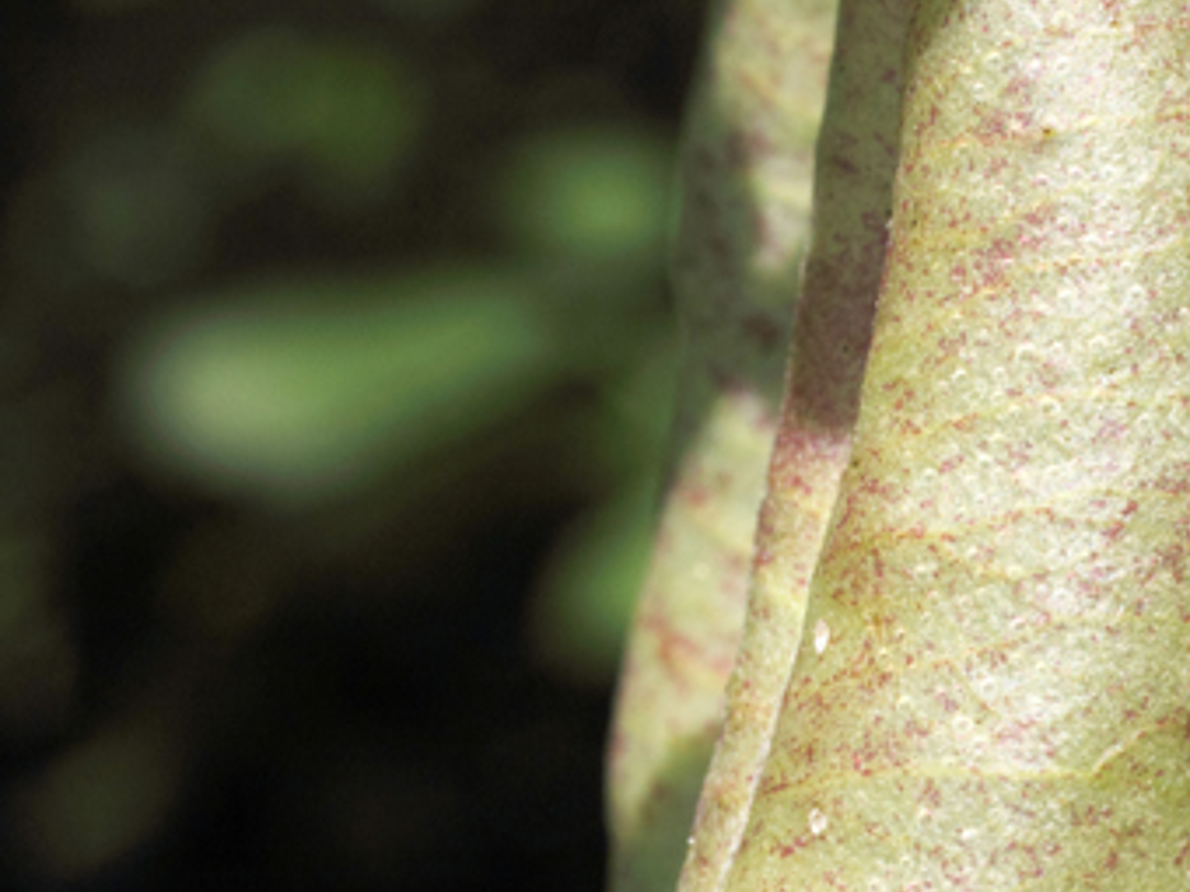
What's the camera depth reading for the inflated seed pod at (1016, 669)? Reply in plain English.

I'd say 9.5 cm.

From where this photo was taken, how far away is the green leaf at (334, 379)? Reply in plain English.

16.8 cm, roughly.

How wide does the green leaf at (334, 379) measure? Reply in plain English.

Probably around 0.9 cm.

